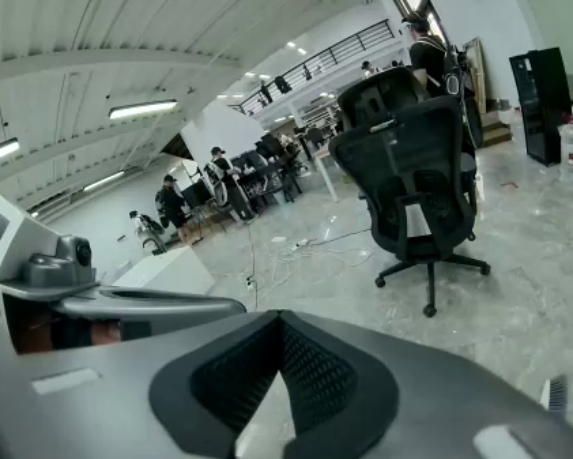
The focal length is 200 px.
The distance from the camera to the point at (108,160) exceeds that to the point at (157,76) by 5 feet.
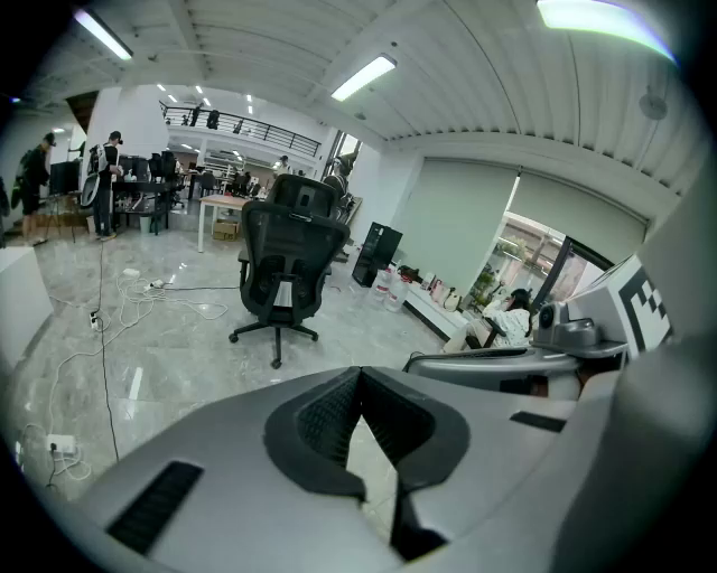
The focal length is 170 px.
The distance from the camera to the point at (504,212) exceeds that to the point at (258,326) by 2 feet.
